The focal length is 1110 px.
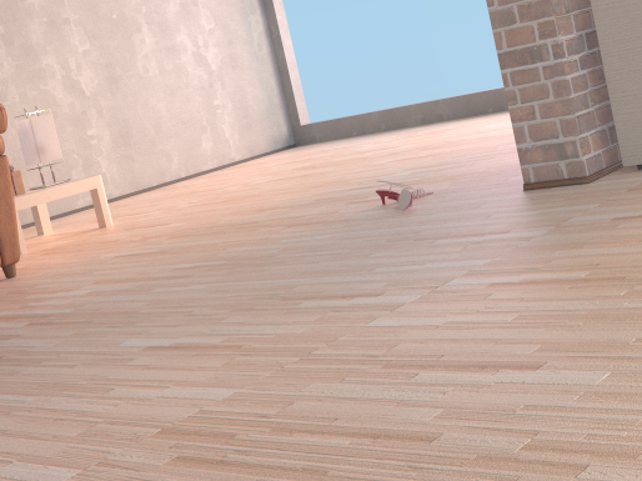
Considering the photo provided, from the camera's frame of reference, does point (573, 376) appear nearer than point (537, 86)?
Yes

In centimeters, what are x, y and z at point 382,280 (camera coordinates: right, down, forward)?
(13, 9, 244)

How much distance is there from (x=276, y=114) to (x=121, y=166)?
4.68 feet

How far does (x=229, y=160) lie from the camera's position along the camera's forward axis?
7194 mm

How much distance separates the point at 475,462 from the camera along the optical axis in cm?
129

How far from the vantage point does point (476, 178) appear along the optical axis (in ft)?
12.5

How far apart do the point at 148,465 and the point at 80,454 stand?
170mm

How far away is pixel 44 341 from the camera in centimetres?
260

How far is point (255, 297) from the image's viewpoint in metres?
2.56

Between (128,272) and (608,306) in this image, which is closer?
(608,306)

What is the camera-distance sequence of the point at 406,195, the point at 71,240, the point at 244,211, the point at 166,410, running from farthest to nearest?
the point at 71,240 → the point at 244,211 → the point at 406,195 → the point at 166,410

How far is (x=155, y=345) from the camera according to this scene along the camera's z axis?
90.1 inches

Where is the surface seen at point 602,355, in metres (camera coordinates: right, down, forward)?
(0.39, 0.16, 1.58)

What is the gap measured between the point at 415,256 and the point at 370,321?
1.88 feet

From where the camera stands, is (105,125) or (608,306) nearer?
(608,306)

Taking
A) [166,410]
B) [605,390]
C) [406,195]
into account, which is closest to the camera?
[605,390]

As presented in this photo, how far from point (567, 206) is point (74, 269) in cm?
177

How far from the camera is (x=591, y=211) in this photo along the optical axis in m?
2.70

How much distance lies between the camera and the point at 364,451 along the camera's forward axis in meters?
1.41

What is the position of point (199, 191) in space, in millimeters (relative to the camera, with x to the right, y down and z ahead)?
(-641, -256, 5791)

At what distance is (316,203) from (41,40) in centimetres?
273

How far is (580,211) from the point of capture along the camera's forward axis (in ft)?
8.98

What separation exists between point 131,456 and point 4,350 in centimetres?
112
